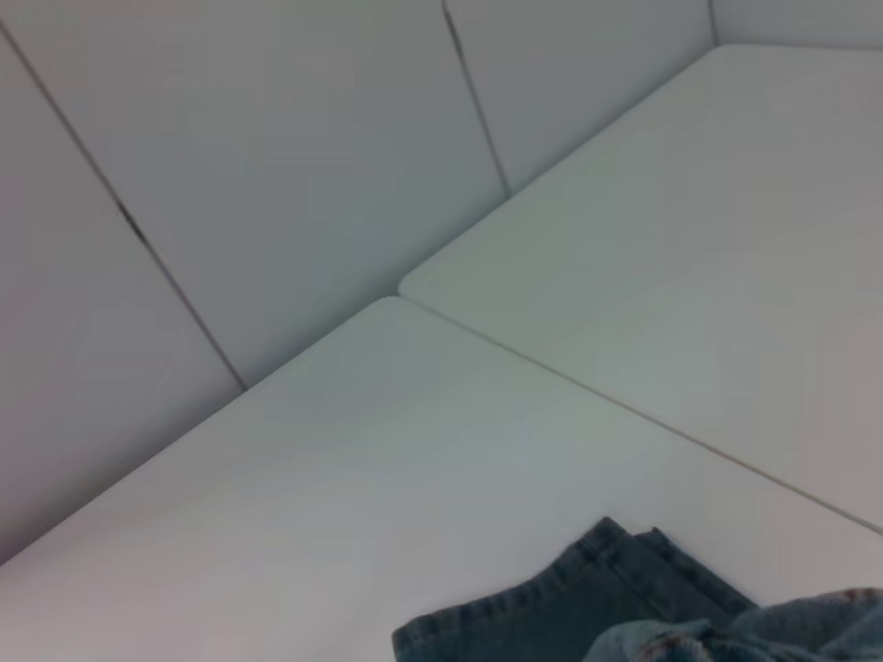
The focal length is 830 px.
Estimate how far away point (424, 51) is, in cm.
84.4
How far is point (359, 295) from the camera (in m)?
0.916
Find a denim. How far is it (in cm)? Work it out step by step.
Position in the image: (614, 578)
Edges: (393, 639), (697, 564)
Span in pixels = sqrt((697 - 393)^2 + (639 - 564)^2) = 313 px
Actual span ≈ 20.2 cm
Distance = focal length * actual span / span in pixels = 830 * 20.2 / 313 = 53.6 cm
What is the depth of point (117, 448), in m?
0.820
